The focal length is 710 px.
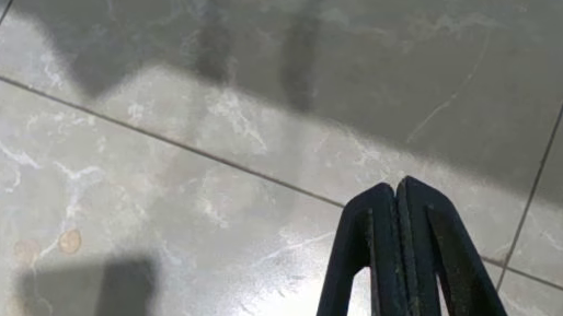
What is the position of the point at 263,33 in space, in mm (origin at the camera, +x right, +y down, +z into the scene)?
(-17, -127, 754)

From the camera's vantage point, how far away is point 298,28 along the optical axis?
2.458ft

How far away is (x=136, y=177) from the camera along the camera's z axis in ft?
2.391

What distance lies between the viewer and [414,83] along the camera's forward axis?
71.0 cm

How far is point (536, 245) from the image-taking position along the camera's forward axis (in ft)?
2.095

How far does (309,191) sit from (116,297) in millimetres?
215

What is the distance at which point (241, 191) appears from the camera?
70.6cm

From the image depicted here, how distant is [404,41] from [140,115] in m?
0.281

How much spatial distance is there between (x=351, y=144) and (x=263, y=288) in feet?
0.542

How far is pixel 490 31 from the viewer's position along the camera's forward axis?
714 mm

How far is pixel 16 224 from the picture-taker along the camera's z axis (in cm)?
73.5

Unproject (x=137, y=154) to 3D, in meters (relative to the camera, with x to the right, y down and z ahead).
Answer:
(-0.144, -0.001, 0.736)

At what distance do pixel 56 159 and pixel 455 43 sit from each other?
1.390 feet

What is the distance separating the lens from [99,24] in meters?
0.787

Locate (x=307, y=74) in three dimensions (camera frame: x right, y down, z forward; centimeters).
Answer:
(2.8, -8.3, 73.2)

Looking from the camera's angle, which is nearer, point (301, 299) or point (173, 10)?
point (301, 299)

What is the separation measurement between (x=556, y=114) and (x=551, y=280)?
0.540 feet

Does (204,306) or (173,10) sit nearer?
(204,306)

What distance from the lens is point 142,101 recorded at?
2.469ft

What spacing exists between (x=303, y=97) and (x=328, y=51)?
0.055 meters
